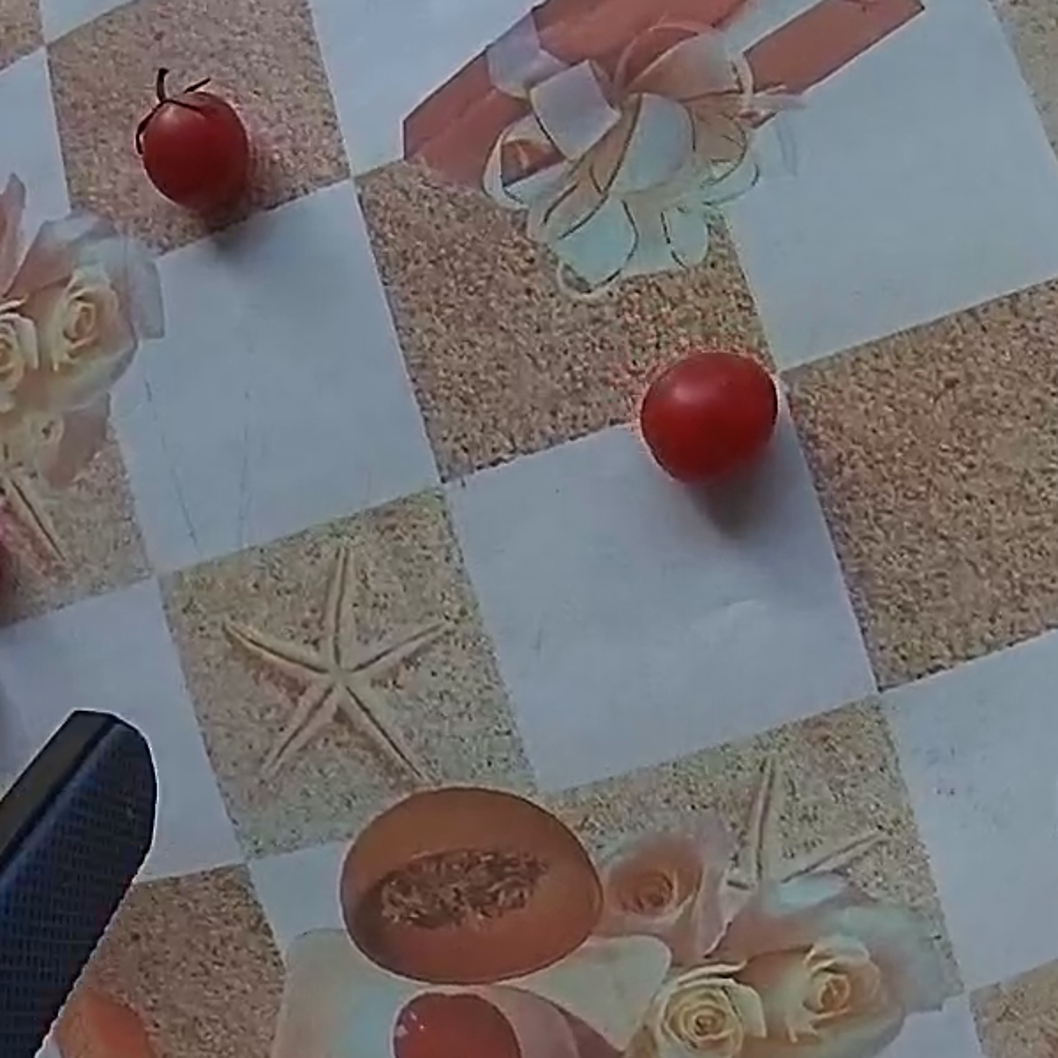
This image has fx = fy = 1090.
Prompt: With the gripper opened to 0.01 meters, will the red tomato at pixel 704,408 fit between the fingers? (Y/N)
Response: N.

